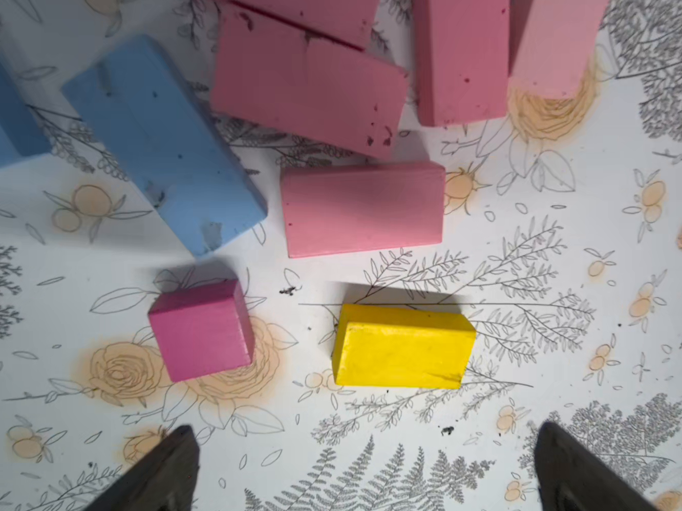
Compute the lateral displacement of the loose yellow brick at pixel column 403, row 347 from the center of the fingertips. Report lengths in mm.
right 18 millimeters

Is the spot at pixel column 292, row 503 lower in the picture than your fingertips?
yes

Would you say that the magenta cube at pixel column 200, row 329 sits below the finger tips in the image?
no

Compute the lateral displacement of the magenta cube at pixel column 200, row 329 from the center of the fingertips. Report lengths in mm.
left 59 millimeters

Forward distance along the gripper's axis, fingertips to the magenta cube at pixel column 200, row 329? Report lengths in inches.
1.5 inches

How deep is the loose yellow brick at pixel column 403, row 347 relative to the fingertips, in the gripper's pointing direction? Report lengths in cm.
5.1 centimeters

